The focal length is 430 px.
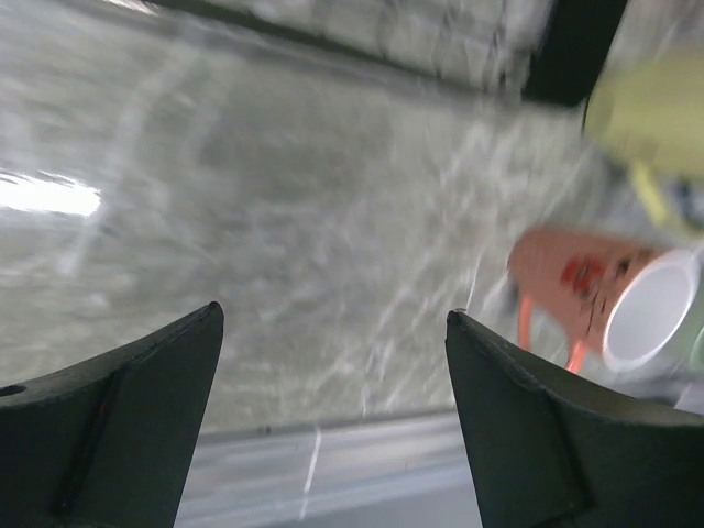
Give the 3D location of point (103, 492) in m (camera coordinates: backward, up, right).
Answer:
(-0.081, -0.043, -0.047)

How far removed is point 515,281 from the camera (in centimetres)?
35.8

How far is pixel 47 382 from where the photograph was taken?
0.270 ft

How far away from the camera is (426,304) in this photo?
0.332 meters

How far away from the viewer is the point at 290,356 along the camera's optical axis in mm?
302

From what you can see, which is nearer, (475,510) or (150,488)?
(150,488)

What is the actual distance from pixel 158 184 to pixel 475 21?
0.684 ft

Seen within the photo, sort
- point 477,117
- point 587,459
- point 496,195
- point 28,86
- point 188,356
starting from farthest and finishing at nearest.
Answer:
1. point 496,195
2. point 477,117
3. point 28,86
4. point 188,356
5. point 587,459

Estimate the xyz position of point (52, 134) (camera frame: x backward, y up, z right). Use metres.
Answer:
(-0.200, 0.062, -0.140)

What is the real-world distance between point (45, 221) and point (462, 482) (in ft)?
1.421

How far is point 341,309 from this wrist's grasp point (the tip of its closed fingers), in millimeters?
154

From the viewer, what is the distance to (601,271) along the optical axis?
269mm

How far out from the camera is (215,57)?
214 millimetres

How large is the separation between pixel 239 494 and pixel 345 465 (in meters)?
0.090

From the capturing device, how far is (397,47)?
247 millimetres

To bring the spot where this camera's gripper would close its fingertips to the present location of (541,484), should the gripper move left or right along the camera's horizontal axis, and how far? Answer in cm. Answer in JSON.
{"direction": "right", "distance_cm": 4.0}

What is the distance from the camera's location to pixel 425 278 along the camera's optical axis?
12.68 inches

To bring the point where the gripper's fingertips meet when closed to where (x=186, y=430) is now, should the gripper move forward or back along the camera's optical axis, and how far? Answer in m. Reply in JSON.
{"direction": "back", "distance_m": 0.030}

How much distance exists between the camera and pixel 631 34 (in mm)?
310

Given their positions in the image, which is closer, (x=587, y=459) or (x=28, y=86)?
(x=587, y=459)

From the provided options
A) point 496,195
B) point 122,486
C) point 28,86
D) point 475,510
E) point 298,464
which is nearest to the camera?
point 122,486

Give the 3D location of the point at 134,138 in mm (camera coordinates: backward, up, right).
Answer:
(-214, 64, -108)

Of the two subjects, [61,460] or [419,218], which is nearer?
[61,460]

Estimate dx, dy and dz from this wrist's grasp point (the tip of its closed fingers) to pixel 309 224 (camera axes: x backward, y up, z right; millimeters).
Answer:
(-120, 44, -20)

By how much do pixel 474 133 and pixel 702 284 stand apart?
0.679 ft

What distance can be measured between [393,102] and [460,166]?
6.9 centimetres

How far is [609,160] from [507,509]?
0.345m
